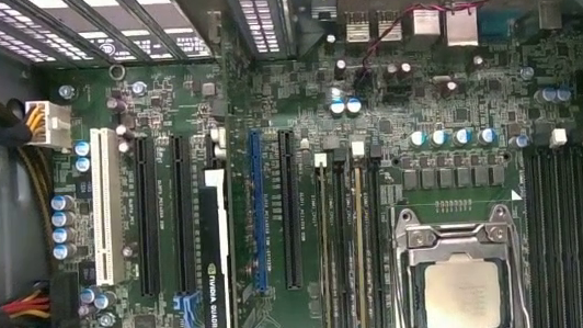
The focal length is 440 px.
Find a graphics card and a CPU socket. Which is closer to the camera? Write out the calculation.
Graphics card: at (216, 282), depth: about 18.2 cm
CPU socket: at (463, 297), depth: about 24.8 cm
Compare the depths: 18.2 < 24.8
Closer: graphics card
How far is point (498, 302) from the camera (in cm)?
24.9
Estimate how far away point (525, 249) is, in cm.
25.8
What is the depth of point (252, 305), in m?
0.216
